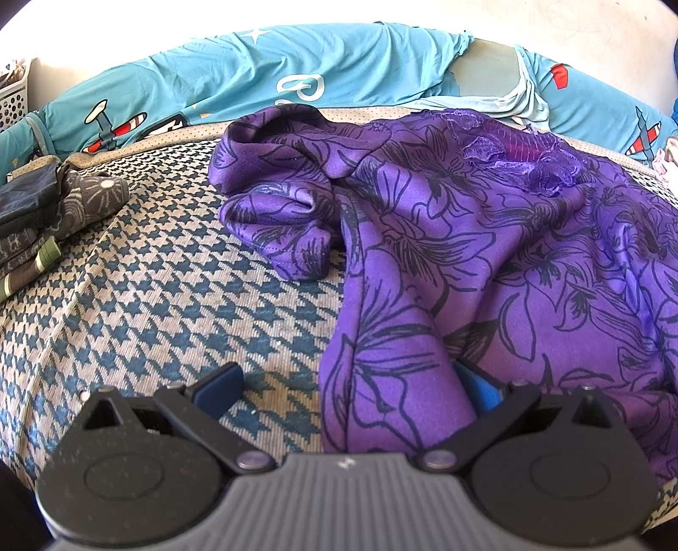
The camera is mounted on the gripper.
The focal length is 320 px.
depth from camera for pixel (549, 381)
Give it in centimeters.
I'd say 13.4 cm.
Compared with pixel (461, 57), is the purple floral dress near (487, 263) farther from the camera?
Nope.
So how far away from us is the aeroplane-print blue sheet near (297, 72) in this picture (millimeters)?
I'd estimate 392 mm.
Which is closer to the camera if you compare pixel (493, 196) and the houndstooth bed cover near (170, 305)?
Pretty sure it's the houndstooth bed cover near (170, 305).
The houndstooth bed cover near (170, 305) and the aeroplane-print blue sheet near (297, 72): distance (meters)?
They're about 0.404 m apart.
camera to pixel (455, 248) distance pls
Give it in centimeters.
Looks like 19.5 cm.
